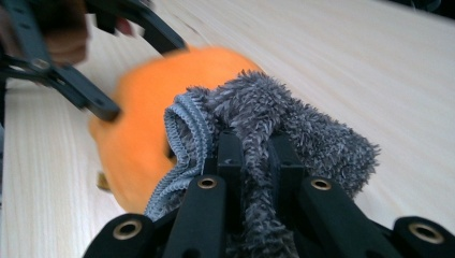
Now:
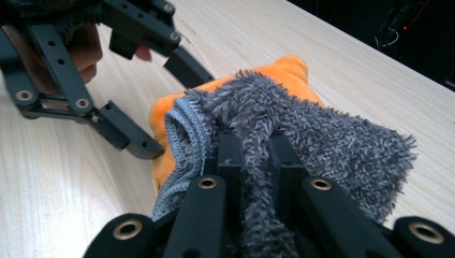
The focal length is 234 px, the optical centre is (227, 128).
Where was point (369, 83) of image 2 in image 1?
[402, 47]
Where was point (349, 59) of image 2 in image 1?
[375, 25]
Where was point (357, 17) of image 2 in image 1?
out of view
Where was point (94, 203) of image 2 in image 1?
[100, 201]
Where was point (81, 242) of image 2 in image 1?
[86, 240]
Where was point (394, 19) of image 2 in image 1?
out of view
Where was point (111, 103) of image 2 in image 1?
moved
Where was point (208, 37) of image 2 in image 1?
[216, 24]
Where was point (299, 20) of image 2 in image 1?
out of view
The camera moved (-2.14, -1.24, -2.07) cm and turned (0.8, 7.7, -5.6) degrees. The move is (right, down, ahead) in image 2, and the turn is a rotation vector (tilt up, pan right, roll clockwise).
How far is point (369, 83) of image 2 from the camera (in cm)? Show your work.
In image 1: (402, 47)
Lens distortion: small
Without the rotation = (402, 47) rotated by (-0.8, -7.7, 5.6) degrees = (363, 72)
Parallax in y = 72 - 83 = -11 px
Pixels from centre = 72 - 128 = -56 px
Depth = (focal length · move down - pixels from centre · move ahead) / parallax = (234 · (-1.24) - (-56) · (-2.07)) / (-11) = (-290.16 - 115.92) / (-11) = -406.08 / (-11) = 36.9 cm
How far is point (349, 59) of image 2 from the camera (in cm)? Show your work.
In image 1: (375, 25)
Lens distortion: small
Without the rotation = (375, 25) rotated by (-0.8, -7.7, 5.6) degrees = (342, 48)
Parallax in y = 48 - 59 = -11 px
Pixels from centre = 48 - 128 = -80 px
Depth = (focal length · move down - pixels from centre · move ahead) / parallax = (234 · (-1.24) - (-80) · (-2.07)) / (-11) = (-290.16 - 165.6) / (-11) = -455.76 / (-11) = 41.4 cm
